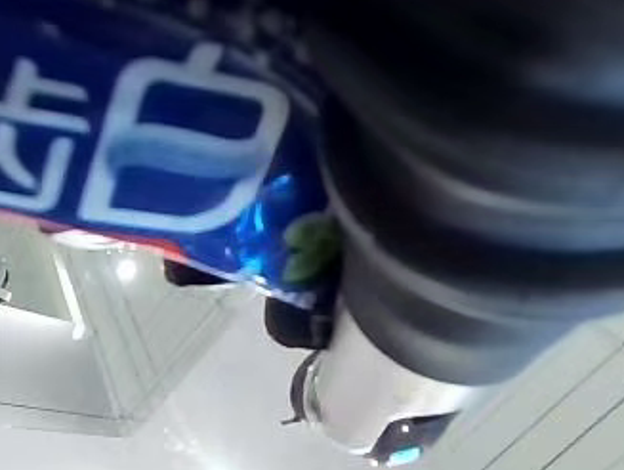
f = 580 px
What depth does the camera see the spot at pixel (56, 119) at? Reply in plain English.
Answer: Depth: 5 in.
Camera distance of the spot at pixel (42, 142)? Reply in plain English.
Answer: Somewhere near 5 in.
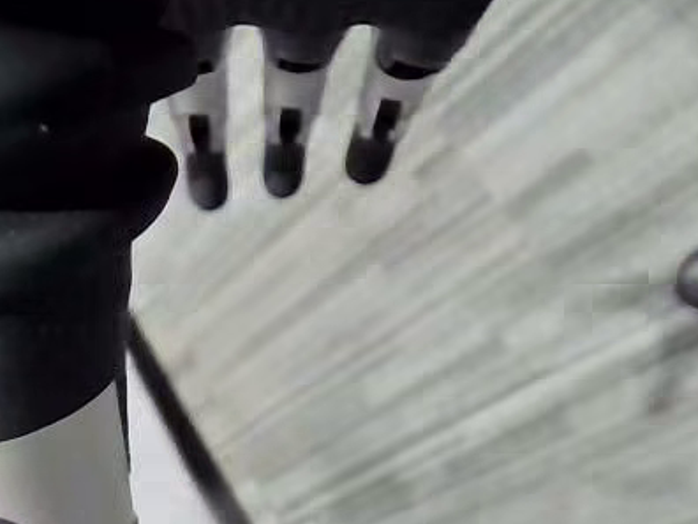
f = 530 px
What depth does the camera see the spot at pixel (594, 276) at? Reply in plain English.
Answer: Depth: 21 in.
Camera distance of the spot at pixel (57, 343)? Reply in plain English.
Answer: Somewhere near 2 in.
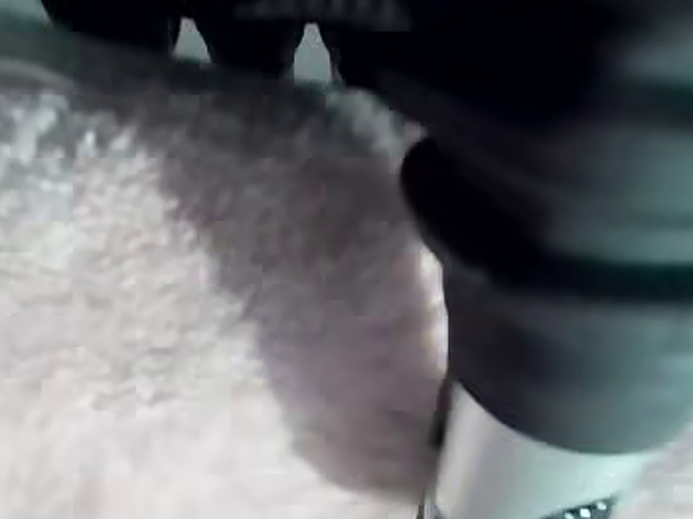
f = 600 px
What depth does the camera see the spot at pixel (91, 443) at? Reply in plain English.
Answer: Depth: 4 in.
Camera distance of the spot at pixel (328, 196)? Reply in plain English.
Answer: Somewhere near 4 in.
